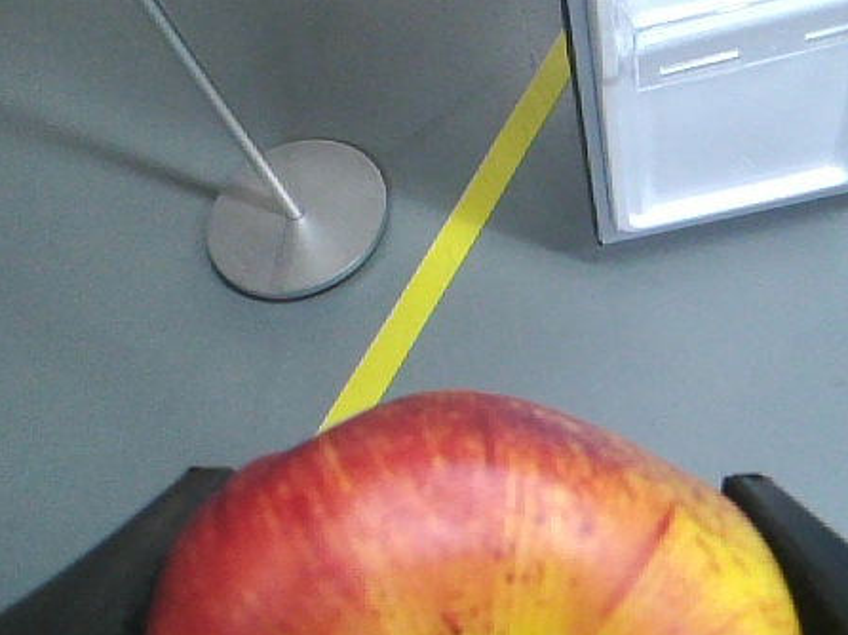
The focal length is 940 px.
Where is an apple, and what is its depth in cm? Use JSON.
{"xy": [466, 592], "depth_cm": 8.6}
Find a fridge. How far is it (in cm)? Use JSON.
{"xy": [774, 29], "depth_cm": 87.8}
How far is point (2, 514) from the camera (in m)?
1.275
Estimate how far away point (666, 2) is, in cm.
89.1
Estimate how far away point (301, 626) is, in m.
0.085
